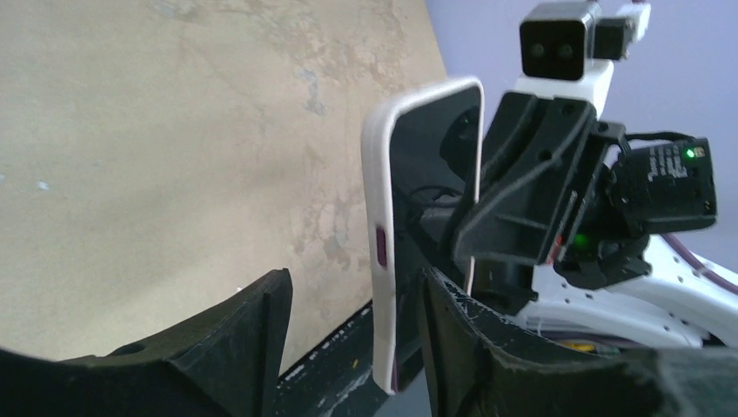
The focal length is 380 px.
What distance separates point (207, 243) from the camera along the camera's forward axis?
0.331 meters

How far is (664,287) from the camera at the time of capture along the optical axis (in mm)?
335

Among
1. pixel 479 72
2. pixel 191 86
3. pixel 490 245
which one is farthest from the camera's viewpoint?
pixel 479 72

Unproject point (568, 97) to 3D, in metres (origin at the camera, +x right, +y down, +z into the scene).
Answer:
(0.116, -0.069, 0.222)

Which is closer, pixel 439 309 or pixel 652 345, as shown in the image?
pixel 439 309

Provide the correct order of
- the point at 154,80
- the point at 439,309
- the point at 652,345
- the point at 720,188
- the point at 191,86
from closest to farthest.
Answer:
1. the point at 439,309
2. the point at 154,80
3. the point at 191,86
4. the point at 652,345
5. the point at 720,188

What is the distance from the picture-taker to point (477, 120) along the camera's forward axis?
0.550 ft

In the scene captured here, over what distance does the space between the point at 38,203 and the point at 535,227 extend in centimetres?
32.5

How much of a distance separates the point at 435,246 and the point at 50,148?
276 millimetres

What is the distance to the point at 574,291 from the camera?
0.439 meters

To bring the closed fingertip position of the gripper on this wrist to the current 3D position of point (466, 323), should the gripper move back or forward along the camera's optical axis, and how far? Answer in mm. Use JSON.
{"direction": "back", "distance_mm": 60}

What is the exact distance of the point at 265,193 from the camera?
14.96 inches

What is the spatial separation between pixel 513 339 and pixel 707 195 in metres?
0.258

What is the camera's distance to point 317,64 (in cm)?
45.6

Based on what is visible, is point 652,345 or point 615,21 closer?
point 615,21

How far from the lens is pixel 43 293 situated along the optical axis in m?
0.246

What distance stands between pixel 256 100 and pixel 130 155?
0.137m

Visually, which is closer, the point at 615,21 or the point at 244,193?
the point at 615,21

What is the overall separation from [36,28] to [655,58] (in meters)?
0.705

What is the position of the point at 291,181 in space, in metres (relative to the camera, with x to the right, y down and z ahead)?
(-0.091, -0.034, 0.406)

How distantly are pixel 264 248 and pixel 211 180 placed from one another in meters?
0.082

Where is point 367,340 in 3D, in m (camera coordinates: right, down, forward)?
(-0.008, 0.157, 0.455)

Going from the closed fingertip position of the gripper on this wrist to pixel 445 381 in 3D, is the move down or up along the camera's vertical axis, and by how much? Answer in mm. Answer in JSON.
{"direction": "down", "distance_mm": 21}

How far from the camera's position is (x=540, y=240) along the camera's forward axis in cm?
22.1

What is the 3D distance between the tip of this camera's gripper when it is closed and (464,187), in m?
0.072

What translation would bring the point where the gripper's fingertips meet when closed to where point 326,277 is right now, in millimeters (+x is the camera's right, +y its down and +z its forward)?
(-46, 49, 277)

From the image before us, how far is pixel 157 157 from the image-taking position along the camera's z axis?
30.9 cm
